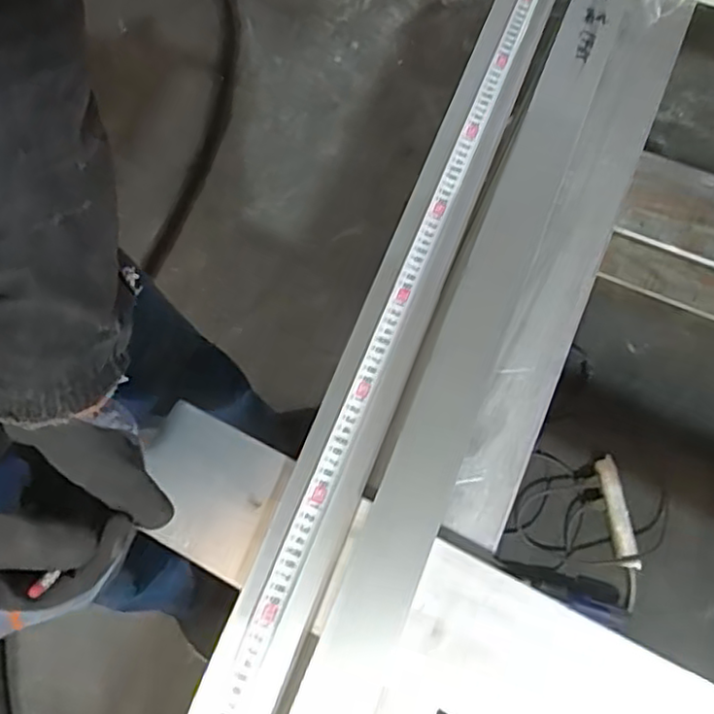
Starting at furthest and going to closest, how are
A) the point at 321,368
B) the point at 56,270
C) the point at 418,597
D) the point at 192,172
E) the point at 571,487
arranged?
the point at 192,172 → the point at 321,368 → the point at 571,487 → the point at 418,597 → the point at 56,270

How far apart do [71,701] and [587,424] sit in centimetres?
103.5

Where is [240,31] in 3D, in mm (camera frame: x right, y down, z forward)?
(-289, -810, 1554)

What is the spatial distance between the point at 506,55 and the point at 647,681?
2.043ft

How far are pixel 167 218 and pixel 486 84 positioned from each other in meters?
1.00

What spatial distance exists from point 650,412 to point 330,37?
1.14 m

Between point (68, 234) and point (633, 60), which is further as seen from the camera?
point (633, 60)

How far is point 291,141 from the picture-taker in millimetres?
1485

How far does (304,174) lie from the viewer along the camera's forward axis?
1457mm

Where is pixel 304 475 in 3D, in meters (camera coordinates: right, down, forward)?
(-0.048, 0.109, 0.615)

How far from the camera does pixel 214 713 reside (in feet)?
1.76

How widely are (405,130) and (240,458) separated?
103.0 centimetres

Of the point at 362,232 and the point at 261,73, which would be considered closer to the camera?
the point at 362,232

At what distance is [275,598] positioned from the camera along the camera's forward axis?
55.6 cm

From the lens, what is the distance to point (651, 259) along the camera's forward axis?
2.322ft

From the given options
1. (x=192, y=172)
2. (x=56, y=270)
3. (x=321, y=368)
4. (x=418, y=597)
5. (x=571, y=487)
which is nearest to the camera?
(x=56, y=270)

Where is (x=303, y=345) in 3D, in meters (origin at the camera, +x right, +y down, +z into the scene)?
(-0.111, -0.028, 1.372)

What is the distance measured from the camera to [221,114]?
150.6cm

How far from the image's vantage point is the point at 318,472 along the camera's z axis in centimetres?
58.0

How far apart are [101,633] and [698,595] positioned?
1.04 m

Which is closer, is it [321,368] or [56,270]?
[56,270]

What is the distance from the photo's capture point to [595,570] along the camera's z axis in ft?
3.75

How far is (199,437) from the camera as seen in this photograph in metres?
0.64
